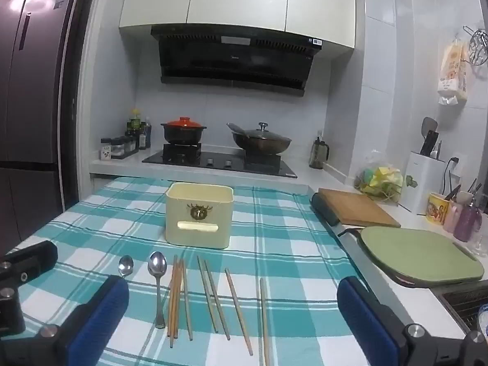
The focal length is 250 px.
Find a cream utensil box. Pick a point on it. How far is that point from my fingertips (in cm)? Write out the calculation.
Where the fingertips would meet: at (233, 271), depth: about 12.9 cm
Cream utensil box: at (198, 211), depth: about 57.8 cm
Ahead = object depth - fingertip depth = 57.8 - 12.9 = 44.9 cm
Right of the fingertips: about -7.7 cm
Down from the fingertips: about -1.4 cm
Straight-line distance = sqrt(ahead^2 + right^2 + down^2) = sqrt(44.9^2 + (-7.7)^2 + (-1.4)^2) = 45.6 cm
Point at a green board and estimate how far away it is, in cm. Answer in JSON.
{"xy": [417, 257], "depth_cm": 48.4}
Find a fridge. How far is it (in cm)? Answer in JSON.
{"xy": [19, 176], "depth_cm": 104.0}
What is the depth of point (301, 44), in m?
1.055
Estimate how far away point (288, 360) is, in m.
0.316
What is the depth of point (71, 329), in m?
0.066
